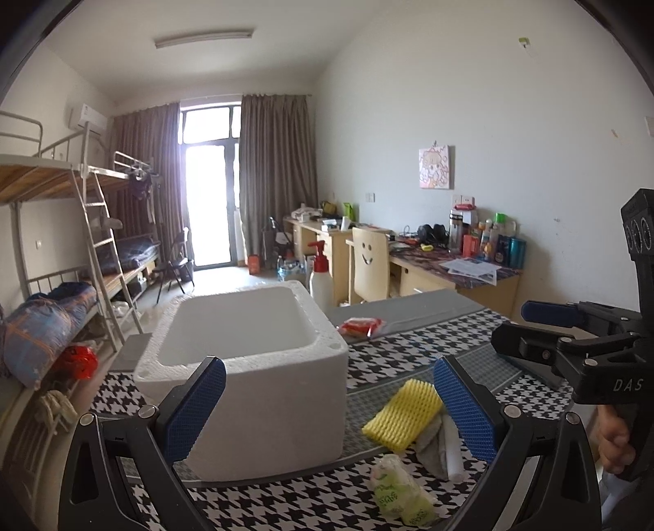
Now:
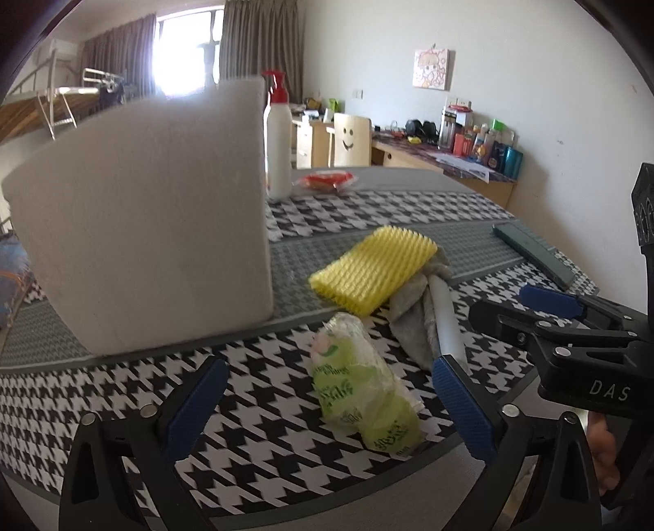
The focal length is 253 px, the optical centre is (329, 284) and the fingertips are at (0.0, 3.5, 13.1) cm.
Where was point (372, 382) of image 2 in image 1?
[407, 492]
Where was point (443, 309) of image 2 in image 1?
[451, 443]
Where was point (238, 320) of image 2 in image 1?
[320, 461]
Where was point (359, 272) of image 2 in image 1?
[396, 424]
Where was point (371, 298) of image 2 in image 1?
[405, 441]
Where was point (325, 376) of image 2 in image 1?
[380, 491]
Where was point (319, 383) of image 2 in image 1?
[377, 495]
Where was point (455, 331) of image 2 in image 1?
[457, 456]
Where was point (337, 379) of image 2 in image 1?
[388, 492]
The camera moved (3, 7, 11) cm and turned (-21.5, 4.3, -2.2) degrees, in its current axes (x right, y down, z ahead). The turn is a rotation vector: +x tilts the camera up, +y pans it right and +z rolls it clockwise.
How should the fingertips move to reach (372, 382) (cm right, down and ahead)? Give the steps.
Same point in image 1: (407, 492)
Lens distortion: too large to triangulate
Estimated depth: about 11.7 cm
Right of the camera: about 2.1 cm
Down from the camera: about 4.8 cm
From the fingertips = (right, down, depth) - fingertips = (2.1, 4.8, 11.7) - (0.0, 3.5, 13.1) = (2.1, 1.3, -1.4) cm
Would the fingertips close on that exact spot? maybe
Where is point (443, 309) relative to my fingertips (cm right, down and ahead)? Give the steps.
Same point in image 1: (451, 443)
Lens distortion: too large to triangulate
Estimated depth: about 17.5 cm
Right of the camera: about 8.6 cm
Down from the camera: about 1.8 cm
From the fingertips = (right, down, depth) - fingertips = (8.6, 1.8, 17.5) - (0.0, 3.5, 13.1) = (8.6, -1.7, 4.4) cm
Would the fingertips close on that exact spot? no
